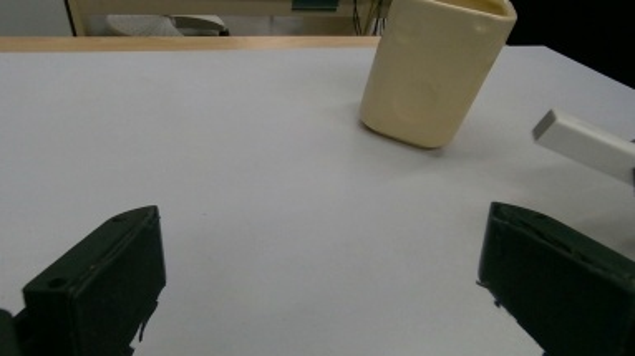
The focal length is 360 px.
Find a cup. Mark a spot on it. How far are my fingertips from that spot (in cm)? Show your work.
Where the fingertips would meet: pixel (314, 222), depth ≈ 11.4 cm
Cup: pixel (445, 35), depth ≈ 24.2 cm
Ahead = object depth - fingertip depth = 24.2 - 11.4 = 12.8 cm
Right of the fingertips ≈ 10.0 cm
Down from the fingertips ≈ -11.8 cm
Distance = √(ahead² + right² + down²) = √(12.8² + 10.0² + (-11.8)²) = 20.1 cm
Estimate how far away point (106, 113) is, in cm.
28.6
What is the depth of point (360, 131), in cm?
31.6
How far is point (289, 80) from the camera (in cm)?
37.3
